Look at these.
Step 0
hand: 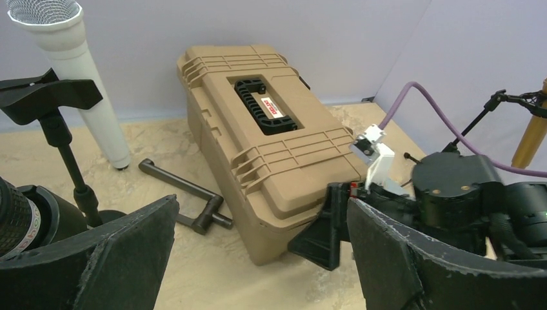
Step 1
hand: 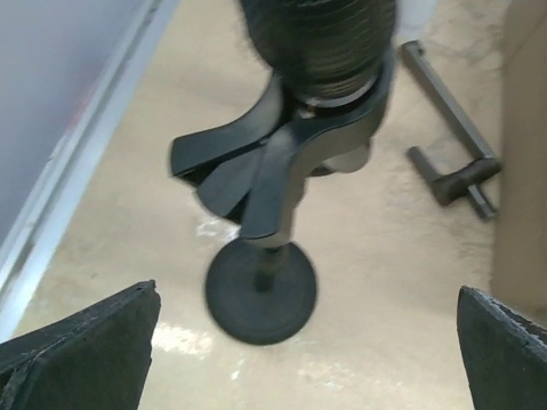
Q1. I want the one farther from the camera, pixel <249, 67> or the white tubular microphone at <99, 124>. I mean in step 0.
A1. pixel <249, 67>

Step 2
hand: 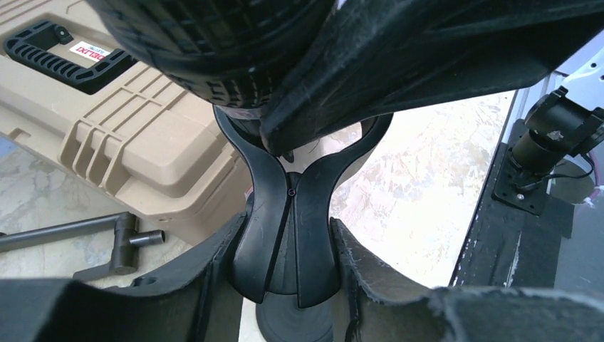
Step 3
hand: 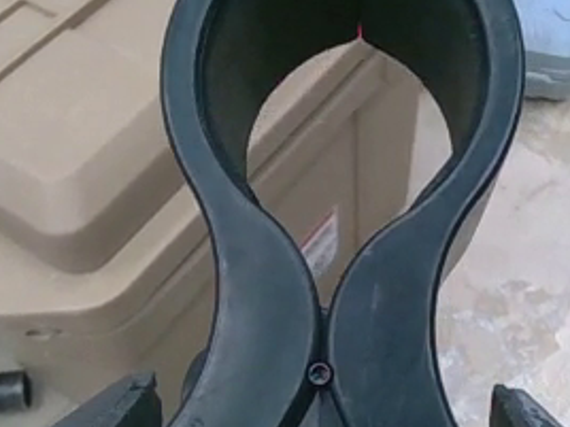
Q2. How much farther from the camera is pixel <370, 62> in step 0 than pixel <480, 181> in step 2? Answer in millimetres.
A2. 424

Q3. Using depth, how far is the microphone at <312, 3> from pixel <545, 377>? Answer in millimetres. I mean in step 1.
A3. 90

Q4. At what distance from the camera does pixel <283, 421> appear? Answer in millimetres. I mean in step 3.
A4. 99

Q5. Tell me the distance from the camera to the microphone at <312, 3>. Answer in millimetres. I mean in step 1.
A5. 109

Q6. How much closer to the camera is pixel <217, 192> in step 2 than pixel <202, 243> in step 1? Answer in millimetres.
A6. 224

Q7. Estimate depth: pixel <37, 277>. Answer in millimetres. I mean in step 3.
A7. 277

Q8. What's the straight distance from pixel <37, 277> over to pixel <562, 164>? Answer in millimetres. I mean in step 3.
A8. 349

